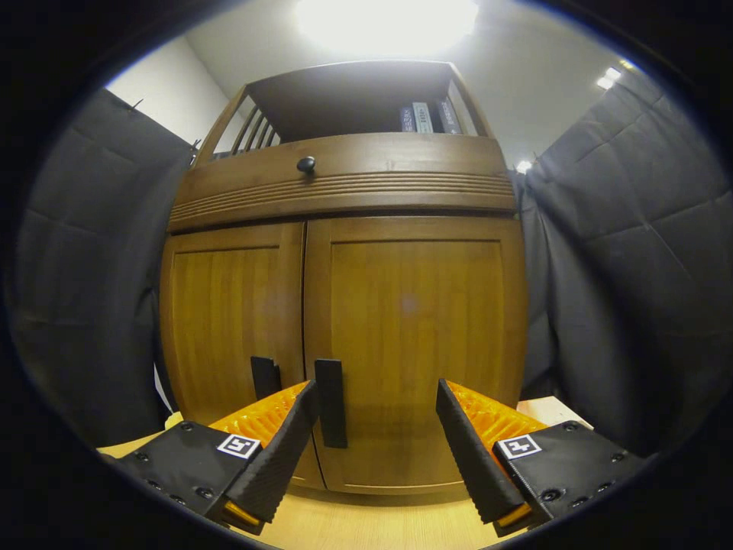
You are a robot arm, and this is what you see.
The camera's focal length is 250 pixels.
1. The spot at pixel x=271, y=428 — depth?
The camera is 85 mm from the spot at pixel x=271, y=428.
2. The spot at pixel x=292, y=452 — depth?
The camera is 84 mm from the spot at pixel x=292, y=452.
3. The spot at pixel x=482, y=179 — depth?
The camera is 280 mm from the spot at pixel x=482, y=179.
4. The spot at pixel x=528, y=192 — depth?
The camera is 1128 mm from the spot at pixel x=528, y=192.
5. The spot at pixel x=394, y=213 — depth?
The camera is 287 mm from the spot at pixel x=394, y=213.
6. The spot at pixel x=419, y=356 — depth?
The camera is 260 mm from the spot at pixel x=419, y=356.
